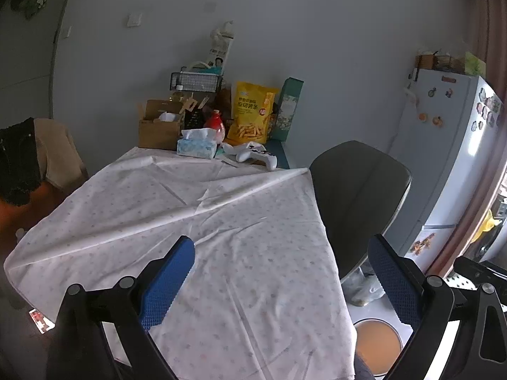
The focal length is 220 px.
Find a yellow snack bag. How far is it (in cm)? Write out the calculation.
Pixel: (251, 115)
Edges: (232, 111), (270, 119)
Apparent size = sqrt((270 - 232)^2 + (119 - 111)^2) = 39 px
Physical size: about 18.7 cm
Depth = focal length * physical size / apparent size = 220 * 18.7 / 39 = 105.5 cm
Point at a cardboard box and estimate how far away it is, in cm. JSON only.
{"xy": [158, 126], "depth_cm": 70.2}
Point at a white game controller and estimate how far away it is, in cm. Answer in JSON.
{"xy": [252, 156], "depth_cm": 80.7}
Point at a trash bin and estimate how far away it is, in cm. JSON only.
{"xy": [379, 345], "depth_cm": 58.5}
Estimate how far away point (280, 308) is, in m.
0.31
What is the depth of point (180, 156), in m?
0.72
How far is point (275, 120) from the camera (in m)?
1.14
